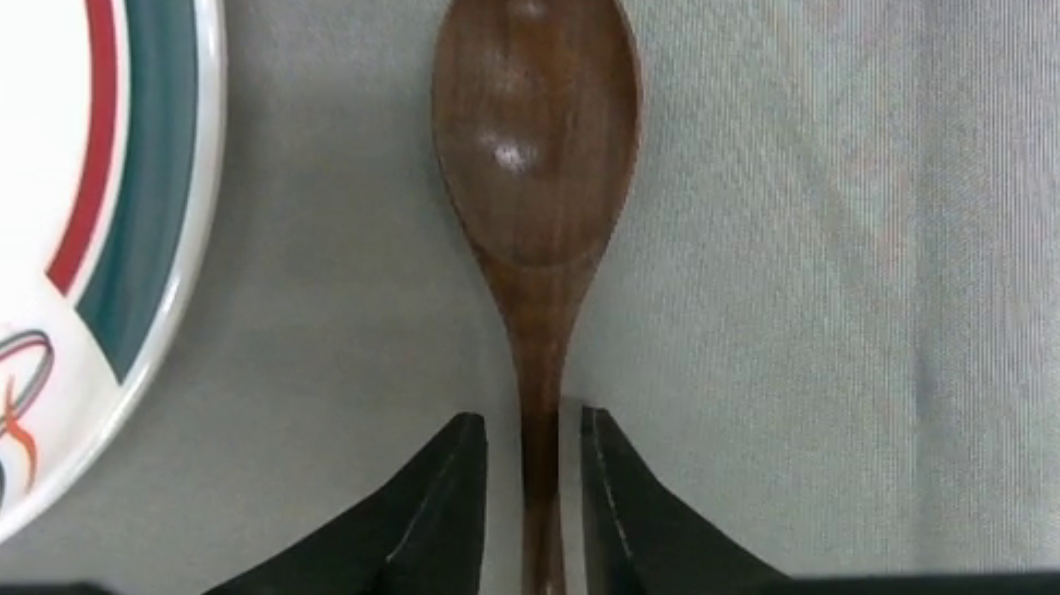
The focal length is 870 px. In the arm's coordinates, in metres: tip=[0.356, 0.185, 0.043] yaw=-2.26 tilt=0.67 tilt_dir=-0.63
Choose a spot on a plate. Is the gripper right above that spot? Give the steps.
Plate: pixel (42, 18)
Spot straight below the gripper: (533, 426)
Gap right in the image ≈ -0.076 m
Gap up in the image ≈ 0.068 m
Image right, in the arm's axes = (cos(yaw), sin(yaw)) = (cos(-2.26), sin(-2.26)) = (-0.636, -0.772)
Image up, in the arm's axes = (-sin(yaw), cos(yaw)) = (0.772, -0.636)
Move = gap right × image right + gap up × image up = -0.076 × (-0.636, -0.772) + 0.068 × (0.772, -0.636) = (0.101, 0.015) m
New position = tip + move = (0.356, 0.185) + (0.101, 0.015) = (0.457, 0.200) m
Length of the move = √(0.101² + 0.015²) = 0.102 m
Lined up (within 0.02 m)? 0.102 ≥ 0.02, so no
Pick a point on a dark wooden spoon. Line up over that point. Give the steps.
Dark wooden spoon: pixel (537, 70)
Spot straight below the gripper: (533, 426)
Gap right in the image ≈ 0.002 m
Gap up in the image ≈ 0.059 m
Image right, in the arm's axes = (cos(yaw), sin(yaw)) = (cos(-2.26), sin(-2.26)) = (-0.636, -0.772)
Image up, in the arm's axes = (-sin(yaw), cos(yaw)) = (0.772, -0.636)
Move = gap right × image right + gap up × image up = 0.002 × (-0.636, -0.772) + 0.059 × (0.772, -0.636) = (0.044, -0.039) m
New position = tip + move = (0.356, 0.185) + (0.044, -0.039) = (0.400, 0.146) m
Length of the move = √(0.044² + (-0.039)²) = 0.059 m
Lined up to begin with (within 0.02 m)? 0.059 ≥ 0.02, so no
